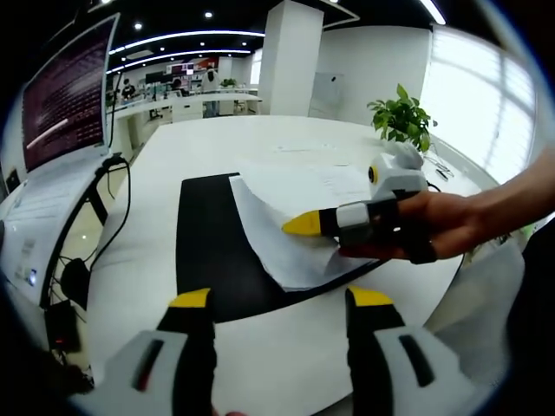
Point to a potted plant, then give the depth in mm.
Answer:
[401,117], 703 mm

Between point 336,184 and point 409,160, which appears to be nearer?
point 409,160

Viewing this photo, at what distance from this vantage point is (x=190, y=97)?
7.221 ft

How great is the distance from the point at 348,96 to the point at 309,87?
686mm

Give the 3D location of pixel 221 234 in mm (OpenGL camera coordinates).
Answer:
(-90, -41, -273)

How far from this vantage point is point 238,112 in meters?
4.49

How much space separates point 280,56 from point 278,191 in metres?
2.77

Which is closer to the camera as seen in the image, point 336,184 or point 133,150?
point 336,184

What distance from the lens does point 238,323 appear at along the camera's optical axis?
17.2 centimetres

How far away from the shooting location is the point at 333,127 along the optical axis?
1004 millimetres

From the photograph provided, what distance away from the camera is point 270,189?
374 millimetres

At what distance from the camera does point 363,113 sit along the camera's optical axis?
242.3cm

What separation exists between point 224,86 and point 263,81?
287.6 cm

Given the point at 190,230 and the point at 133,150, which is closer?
the point at 190,230

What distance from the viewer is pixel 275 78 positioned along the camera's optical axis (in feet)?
7.44

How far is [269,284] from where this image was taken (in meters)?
0.22

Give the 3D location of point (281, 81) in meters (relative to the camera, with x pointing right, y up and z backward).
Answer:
(0.028, 1.960, -2.344)

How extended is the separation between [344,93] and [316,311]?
132.17 inches
